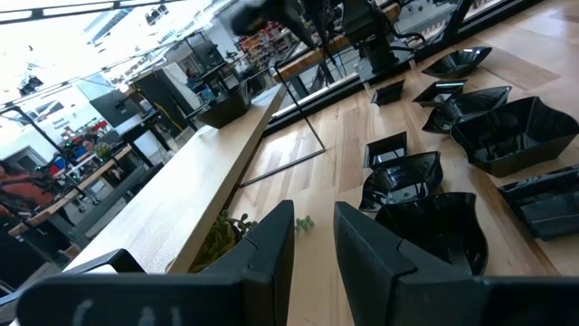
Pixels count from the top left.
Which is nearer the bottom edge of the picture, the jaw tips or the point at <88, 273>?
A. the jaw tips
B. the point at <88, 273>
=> B
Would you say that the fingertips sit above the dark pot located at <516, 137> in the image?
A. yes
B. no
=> B
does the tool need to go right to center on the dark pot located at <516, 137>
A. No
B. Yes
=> B
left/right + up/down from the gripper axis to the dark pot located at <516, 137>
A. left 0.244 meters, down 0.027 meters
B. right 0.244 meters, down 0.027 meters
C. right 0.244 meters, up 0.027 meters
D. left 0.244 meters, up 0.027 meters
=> B
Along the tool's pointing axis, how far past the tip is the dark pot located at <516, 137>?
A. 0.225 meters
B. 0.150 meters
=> A
